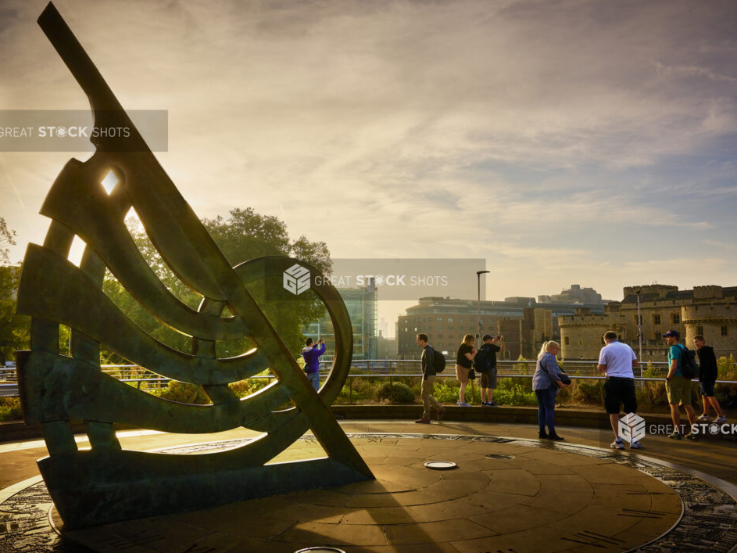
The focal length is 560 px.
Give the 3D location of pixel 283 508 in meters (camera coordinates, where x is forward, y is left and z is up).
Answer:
(5.66, 0.86, -2.34)

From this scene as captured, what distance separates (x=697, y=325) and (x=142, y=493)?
62.6 meters

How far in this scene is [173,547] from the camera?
456 centimetres

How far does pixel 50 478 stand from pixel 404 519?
10.4ft

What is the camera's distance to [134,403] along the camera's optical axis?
5530 mm

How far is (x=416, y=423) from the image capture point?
39.7ft

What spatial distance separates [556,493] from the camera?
20.2 ft

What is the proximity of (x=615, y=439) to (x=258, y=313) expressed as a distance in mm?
6286

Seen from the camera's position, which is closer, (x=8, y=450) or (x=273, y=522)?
(x=273, y=522)

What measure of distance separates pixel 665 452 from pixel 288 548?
6.64 metres

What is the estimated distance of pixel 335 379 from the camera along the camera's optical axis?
7522 millimetres

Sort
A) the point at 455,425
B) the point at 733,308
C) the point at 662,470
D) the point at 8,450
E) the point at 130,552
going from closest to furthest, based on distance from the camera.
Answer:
1. the point at 130,552
2. the point at 662,470
3. the point at 8,450
4. the point at 455,425
5. the point at 733,308

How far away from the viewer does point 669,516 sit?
5.26m

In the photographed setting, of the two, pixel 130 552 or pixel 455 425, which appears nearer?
pixel 130 552

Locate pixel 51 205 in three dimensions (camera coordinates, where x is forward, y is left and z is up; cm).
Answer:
(536, 297, 67)

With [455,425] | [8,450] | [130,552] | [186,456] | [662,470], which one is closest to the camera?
[130,552]

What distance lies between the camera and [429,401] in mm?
12179

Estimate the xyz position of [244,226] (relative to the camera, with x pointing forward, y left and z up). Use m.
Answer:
(34.27, 7.52, 3.02)

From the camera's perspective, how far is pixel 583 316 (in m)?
65.4

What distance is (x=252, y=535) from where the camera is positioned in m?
4.85

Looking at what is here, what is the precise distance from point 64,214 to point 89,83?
1410mm

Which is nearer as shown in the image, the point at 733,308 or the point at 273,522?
the point at 273,522

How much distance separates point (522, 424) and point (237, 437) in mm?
5952
